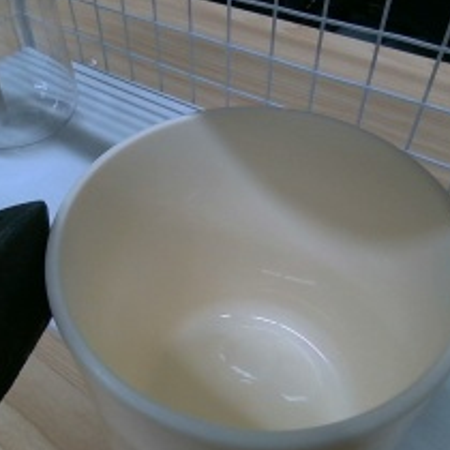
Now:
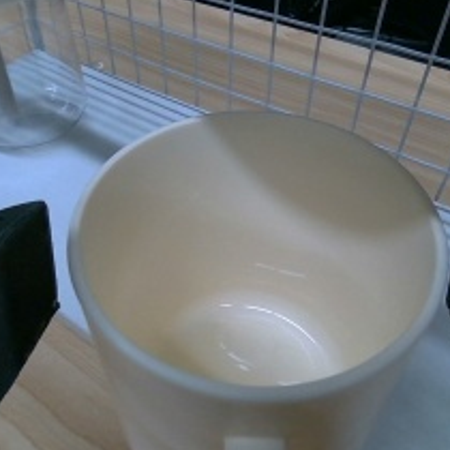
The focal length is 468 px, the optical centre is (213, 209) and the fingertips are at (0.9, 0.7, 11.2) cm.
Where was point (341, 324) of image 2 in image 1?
[354, 339]
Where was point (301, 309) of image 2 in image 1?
[309, 321]
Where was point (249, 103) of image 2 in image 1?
[248, 100]
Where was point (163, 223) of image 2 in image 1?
[158, 231]
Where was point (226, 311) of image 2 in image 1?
[226, 322]
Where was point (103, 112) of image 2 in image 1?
[96, 110]
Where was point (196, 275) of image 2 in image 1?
[194, 285]
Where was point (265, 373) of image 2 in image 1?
[268, 387]
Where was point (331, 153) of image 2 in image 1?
[342, 153]
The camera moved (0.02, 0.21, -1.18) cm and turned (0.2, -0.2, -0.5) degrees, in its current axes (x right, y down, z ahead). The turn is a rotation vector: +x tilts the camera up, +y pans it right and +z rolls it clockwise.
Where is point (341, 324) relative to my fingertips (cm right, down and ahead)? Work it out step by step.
Match in image 1: (354, 339)
Lens distortion: small
Without the rotation = (354, 339) rotated by (-0.2, 0.2, 0.5) degrees = (355, 342)
Shift in y = 342 − 324 = 18 px
Pixels from centre = 342 − 209 = 133 px
Depth = (focal length × move down − pixels from centre × move ahead) ÷ shift = (468 × 0.21 − 133 × (-1.18)) ÷ 18 = (98.28 − (-156.94)) ÷ 18 = 255.22 ÷ 18 = 14.2 cm
Right of the camera = (x − centre x) × depth ÷ focal length = (341 − 213) × 14.2 ÷ 468 = 3.9 cm
Down from the camera = (y − centre y) × depth ÷ focal length = (324 − 209) × 14.2 ÷ 468 = 3.5 cm
Offset = (right, down, depth) − fingertips = (3.9, 3.5, 14.2) − (0.9, 0.7, 11.2) = (3.0, 2.8, 3.0) cm
Would closing now pinch that exact spot? no
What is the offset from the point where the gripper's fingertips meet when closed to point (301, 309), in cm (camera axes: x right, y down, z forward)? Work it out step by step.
Match in image 1: (309, 321)
Lens distortion: small
Without the rotation = (309, 321) rotated by (-0.2, 0.2, 0.5) degrees = (310, 324)
Shift in y = 324 − 309 = 15 px
Pixels from centre = 324 − 209 = 115 px
Depth = (focal length × move down − pixels from centre × move ahead) ÷ shift = (468 × 0.21 − 115 × (-1.18)) ÷ 15 = (98.28 − (-135.7)) ÷ 15 = 233.98 ÷ 15 = 15.6 cm
Right of the camera = (x − centre x) × depth ÷ focal length = (301 − 213) × 15.6 ÷ 468 = 2.9 cm
Down from the camera = (y − centre y) × depth ÷ focal length = (309 − 209) × 15.6 ÷ 468 = 3.3 cm
Offset = (right, down, depth) − fingertips = (2.9, 3.3, 15.6) − (0.9, 0.7, 11.2) = (2.0, 2.6, 4.4) cm
Would closing now pinch that exact spot? no
